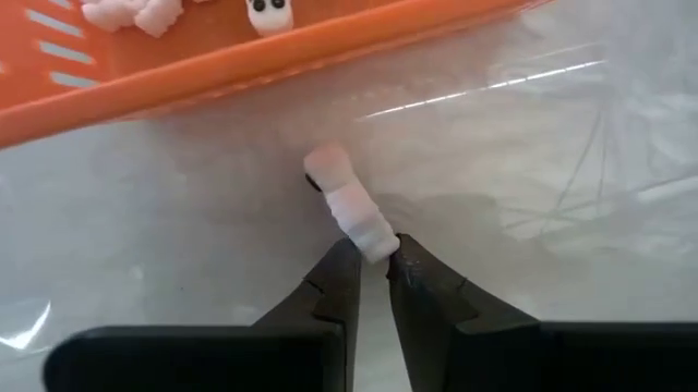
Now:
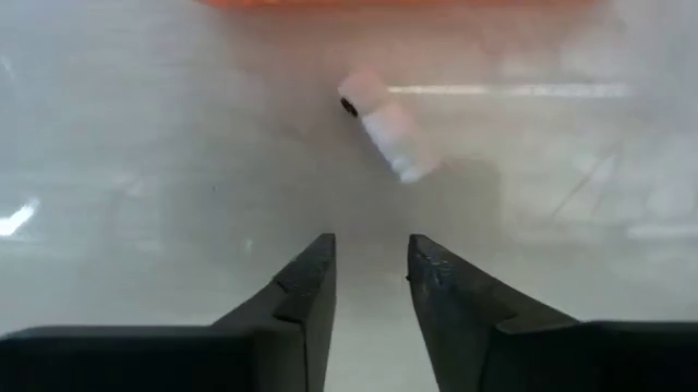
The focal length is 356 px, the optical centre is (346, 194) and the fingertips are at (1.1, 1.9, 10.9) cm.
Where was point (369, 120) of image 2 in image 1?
[331, 199]
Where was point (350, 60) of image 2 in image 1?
[307, 138]
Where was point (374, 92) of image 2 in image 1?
[338, 171]
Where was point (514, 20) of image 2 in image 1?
[434, 57]
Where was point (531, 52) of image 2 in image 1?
[460, 83]
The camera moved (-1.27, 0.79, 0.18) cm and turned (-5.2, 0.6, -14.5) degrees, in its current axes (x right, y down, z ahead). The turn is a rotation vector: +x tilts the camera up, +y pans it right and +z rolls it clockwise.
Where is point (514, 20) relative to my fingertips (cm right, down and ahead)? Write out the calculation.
Same point in image 1: (434, 57)
Lens distortion: small
Corrected for the turn = (434, 57) rotated by (5.2, -0.6, 14.5) degrees = (470, 47)
Disparity in x = 470 - 514 = -44 px
Pixels from centre = 470 - 346 = 124 px
Depth = (focal length * move right - pixels from centre * move ahead) / disparity = (356 * (-1.27) - 124 * 0.18) / (-44) = (-452.12 - 22.32) / (-44) = -474.44 / (-44) = 10.8 cm
Right of the camera ≈ 5.2 cm
Down from the camera ≈ -5.4 cm
From the fingertips = (right, down, depth) - fingertips = (5.2, -5.4, 10.8) - (1.1, 1.9, 10.9) = (4.1, -7.3, -0.1) cm
Between the fingers? no
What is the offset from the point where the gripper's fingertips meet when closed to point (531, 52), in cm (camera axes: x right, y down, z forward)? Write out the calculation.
Same point in image 1: (460, 83)
Lens distortion: small
Corrected for the turn = (460, 83) rotated by (5.2, -0.6, 14.5) degrees = (488, 80)
Disparity in x = 488 - 531 = -43 px
Pixels from centre = 488 - 346 = 142 px
Depth = (focal length * move right - pixels from centre * move ahead) / disparity = (356 * (-1.27) - 142 * 0.18) / (-43) = (-452.12 - 25.56) / (-43) = -477.68 / (-43) = 11.1 cm
Right of the camera ≈ 5.9 cm
Down from the camera ≈ -4.5 cm
From the fingertips = (right, down, depth) - fingertips = (5.9, -4.5, 11.1) - (1.1, 1.9, 10.9) = (4.8, -6.4, 0.2) cm
Between the fingers? no
